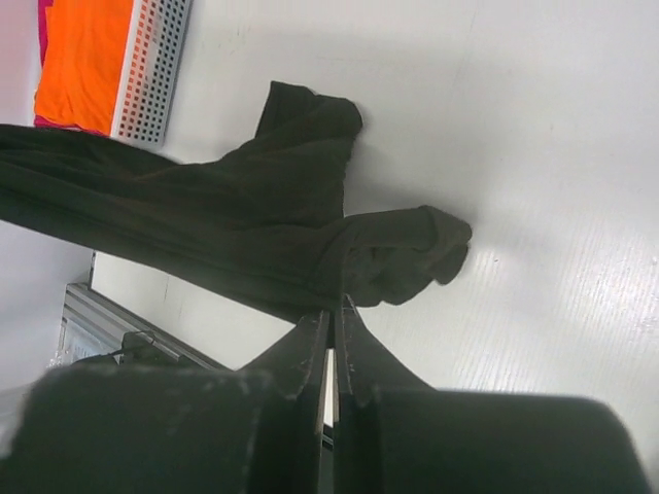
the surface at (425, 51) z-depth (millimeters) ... 435
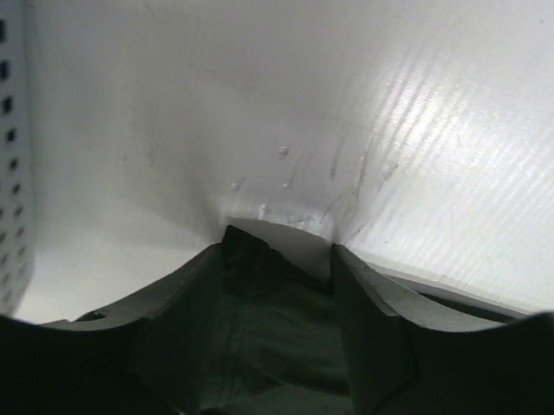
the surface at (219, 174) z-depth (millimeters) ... 130
